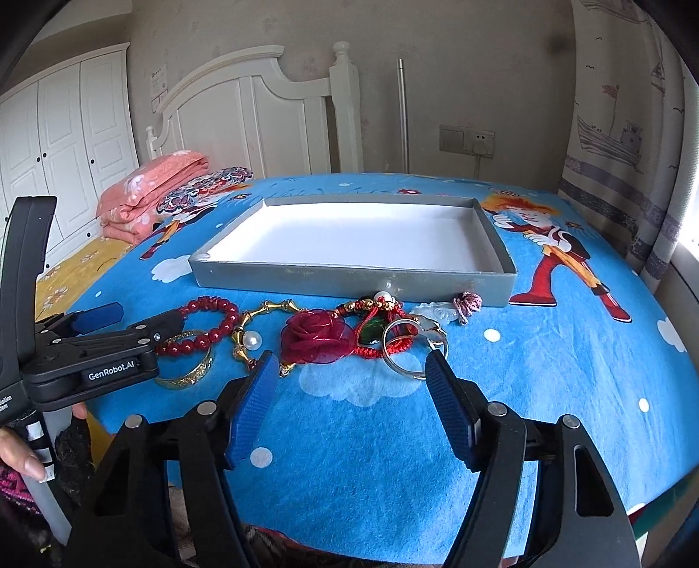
The grey tray at (x=306, y=280) further away than the red rose at (x=315, y=336)? True or false? True
The spot at (x=150, y=300) further away than the spot at (x=535, y=94)? True or false? False
The spot at (x=214, y=177) further away than the spot at (x=478, y=425)? True or false? True
The spot at (x=451, y=175) further away than the spot at (x=309, y=221)? True or false? True
